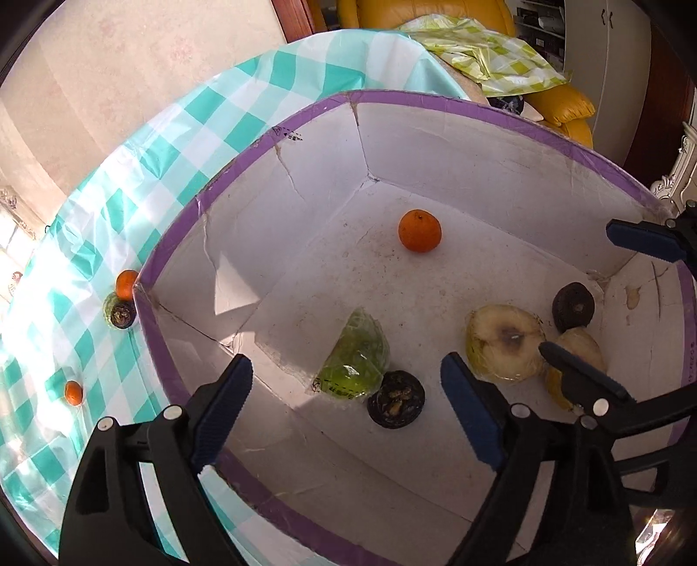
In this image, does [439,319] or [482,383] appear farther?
[439,319]

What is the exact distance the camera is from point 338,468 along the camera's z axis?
138 millimetres

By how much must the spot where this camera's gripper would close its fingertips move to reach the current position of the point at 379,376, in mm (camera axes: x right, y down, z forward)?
(19, 19, 22)

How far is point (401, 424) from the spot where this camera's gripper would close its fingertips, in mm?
66

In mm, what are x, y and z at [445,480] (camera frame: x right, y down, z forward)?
(68, 135, 142)

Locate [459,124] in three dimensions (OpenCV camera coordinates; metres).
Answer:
(0.090, -0.130, 0.174)

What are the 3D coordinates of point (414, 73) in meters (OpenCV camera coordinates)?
(0.062, -0.196, 0.184)

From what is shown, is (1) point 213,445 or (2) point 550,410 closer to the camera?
(1) point 213,445

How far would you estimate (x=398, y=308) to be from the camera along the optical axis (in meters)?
0.214

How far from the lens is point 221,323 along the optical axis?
0.212m

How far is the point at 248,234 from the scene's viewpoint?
206 millimetres

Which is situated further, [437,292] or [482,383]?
[437,292]

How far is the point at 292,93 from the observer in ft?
0.937

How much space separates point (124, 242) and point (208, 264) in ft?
0.977

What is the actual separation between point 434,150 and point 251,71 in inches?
13.52

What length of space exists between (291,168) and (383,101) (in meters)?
0.101

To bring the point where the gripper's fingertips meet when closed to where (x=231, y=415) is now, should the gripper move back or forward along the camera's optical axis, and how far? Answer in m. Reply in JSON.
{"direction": "back", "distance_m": 0.048}

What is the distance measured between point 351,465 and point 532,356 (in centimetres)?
14.1

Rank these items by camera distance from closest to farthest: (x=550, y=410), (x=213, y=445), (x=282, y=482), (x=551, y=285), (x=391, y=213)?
(x=213, y=445), (x=282, y=482), (x=550, y=410), (x=551, y=285), (x=391, y=213)

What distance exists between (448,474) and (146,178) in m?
0.531

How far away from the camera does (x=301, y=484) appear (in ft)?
0.316

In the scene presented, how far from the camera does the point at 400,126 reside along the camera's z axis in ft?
0.682

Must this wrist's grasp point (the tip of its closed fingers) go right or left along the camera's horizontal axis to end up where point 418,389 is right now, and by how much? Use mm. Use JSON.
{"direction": "right", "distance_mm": 47}

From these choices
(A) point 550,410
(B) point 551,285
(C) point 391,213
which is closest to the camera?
(A) point 550,410

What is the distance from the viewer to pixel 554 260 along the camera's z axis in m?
0.200

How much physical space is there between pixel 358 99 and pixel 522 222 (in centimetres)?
18.6

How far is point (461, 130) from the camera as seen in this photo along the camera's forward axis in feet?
0.582
